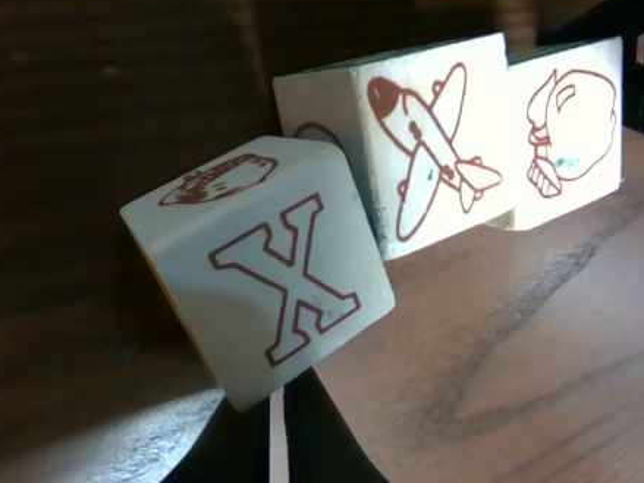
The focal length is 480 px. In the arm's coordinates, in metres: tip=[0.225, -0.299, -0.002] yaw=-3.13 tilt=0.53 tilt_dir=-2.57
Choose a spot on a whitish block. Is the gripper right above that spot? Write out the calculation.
Whitish block: at (253, 234)
Where the gripper would land: (254, 367)
Offset right in the image ≈ -0.013 m
Offset up in the image ≈ 0.037 m
Image right, in the arm's axes = (cos(yaw), sin(yaw)) = (cos(-3.13), sin(-3.13)) = (-1.000, -0.012)
Image up, in the arm's axes = (-sin(yaw), cos(yaw)) = (0.012, -1.000)
Move = offset right × image right + offset up × image up = -0.013 × (-1.000, -0.012) + 0.037 × (0.012, -1.000) = (0.013, -0.037) m
Target = tip + move = (0.225, -0.299) + (0.013, -0.037) = (0.238, -0.336) m
Length of the move = √(0.013² + (-0.037)²) = 0.039 m
Lined up (within 0.02 m)? 0.039 ≥ 0.02, so no
